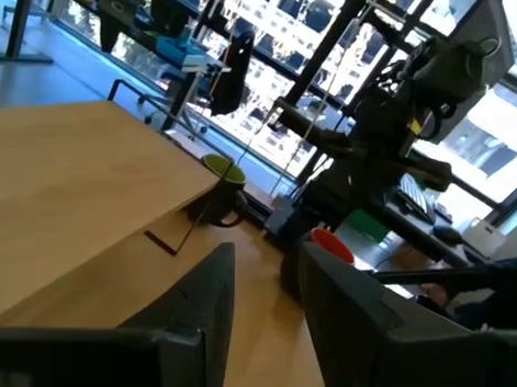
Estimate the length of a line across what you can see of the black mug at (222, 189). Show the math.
Real size ≈ 11.6 cm
Edges: (211, 224), (231, 163)
Apparent size = √((231 − 211)² + (224 − 163)²) = 64 px
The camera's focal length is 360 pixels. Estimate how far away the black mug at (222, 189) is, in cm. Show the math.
Distance from the camera = focal length × real size / apparent size = 360 × 11.6 / 64 = 65.2 cm
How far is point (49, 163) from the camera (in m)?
0.326
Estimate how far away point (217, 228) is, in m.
0.659
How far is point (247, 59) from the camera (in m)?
2.758
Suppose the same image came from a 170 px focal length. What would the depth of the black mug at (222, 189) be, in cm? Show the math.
Distance from the camera = focal length × real size / apparent size = 170 × 11.6 / 64 = 30.8 cm
